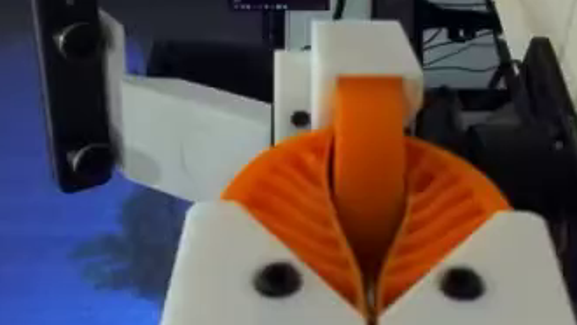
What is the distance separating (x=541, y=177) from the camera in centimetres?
39.6

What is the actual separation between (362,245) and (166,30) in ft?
9.509

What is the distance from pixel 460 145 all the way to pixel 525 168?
43mm

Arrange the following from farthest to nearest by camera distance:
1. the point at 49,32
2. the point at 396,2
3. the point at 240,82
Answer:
the point at 396,2
the point at 240,82
the point at 49,32

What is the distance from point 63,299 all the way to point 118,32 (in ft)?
7.099

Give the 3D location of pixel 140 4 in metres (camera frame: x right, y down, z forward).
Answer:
(-0.682, -0.739, 3.005)

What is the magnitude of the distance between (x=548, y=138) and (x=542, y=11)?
11.3 cm

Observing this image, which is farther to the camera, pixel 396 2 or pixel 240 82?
pixel 396 2

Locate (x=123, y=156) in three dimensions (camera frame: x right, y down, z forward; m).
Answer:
(-0.082, -0.004, 0.334)

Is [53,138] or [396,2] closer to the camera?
[53,138]

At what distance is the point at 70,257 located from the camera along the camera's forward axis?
2.372 meters

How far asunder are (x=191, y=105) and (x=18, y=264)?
226.9cm

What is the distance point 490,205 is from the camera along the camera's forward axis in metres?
0.155

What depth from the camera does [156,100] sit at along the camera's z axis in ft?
1.019

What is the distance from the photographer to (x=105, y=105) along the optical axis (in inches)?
12.95

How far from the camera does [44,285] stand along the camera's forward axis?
2328 millimetres

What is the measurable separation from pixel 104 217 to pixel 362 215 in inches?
94.12

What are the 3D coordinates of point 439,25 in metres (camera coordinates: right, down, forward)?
(0.244, -0.222, 1.002)

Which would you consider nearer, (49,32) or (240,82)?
(49,32)

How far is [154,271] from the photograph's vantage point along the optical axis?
93.08 inches

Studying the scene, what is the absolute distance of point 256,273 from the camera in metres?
0.133

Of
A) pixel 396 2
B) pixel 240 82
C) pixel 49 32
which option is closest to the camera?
pixel 49 32

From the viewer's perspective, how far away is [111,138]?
0.335m
